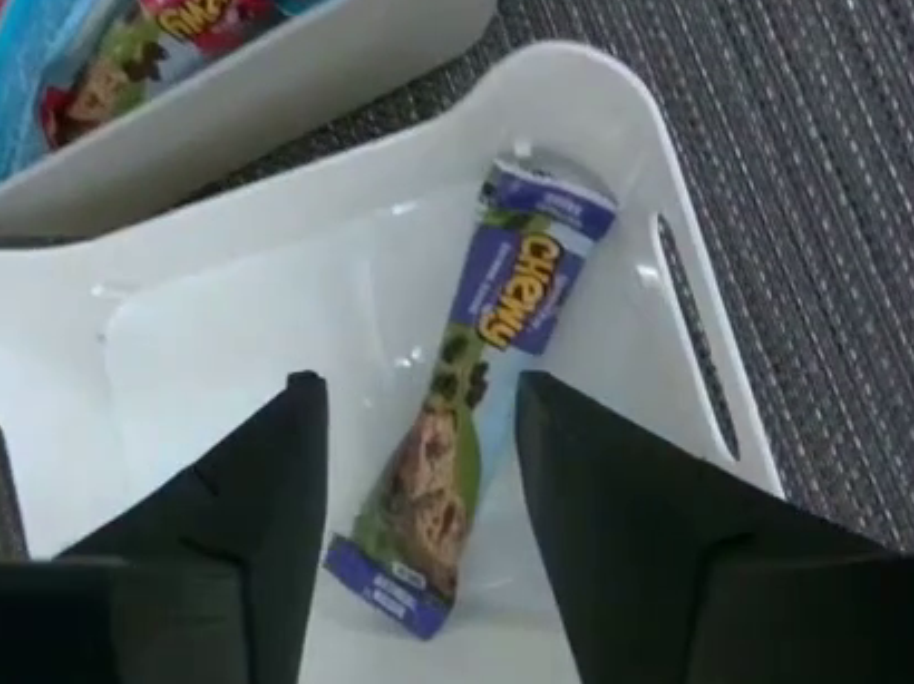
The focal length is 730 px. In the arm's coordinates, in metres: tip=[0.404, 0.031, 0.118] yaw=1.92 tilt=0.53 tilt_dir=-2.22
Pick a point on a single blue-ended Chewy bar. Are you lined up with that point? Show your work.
Single blue-ended Chewy bar: pixel (489, 337)
Spot straight below the gripper: (522, 377)
Gap right in the image ≈ -0.006 m
Gap up in the image ≈ 0.012 m
Image right, in the arm's axes = (cos(yaw), sin(yaw)) = (cos(1.92), sin(1.92)) = (-0.342, 0.940)
Image up, in the arm's axes = (-sin(yaw), cos(yaw)) = (-0.940, -0.342)
Move = gap right * image right + gap up * image up = -0.006 * (-0.342, 0.940) + 0.012 * (-0.940, -0.342) = (-0.009, -0.010) m
New position = tip + move = (0.404, 0.031) + (-0.009, -0.010) = (0.395, 0.021) m
Length of the move = sqrt((-0.009)^2 + (-0.010)^2) = 0.013 m
Lined up (within 0.02 m)? 0.013 < 0.02, so yes
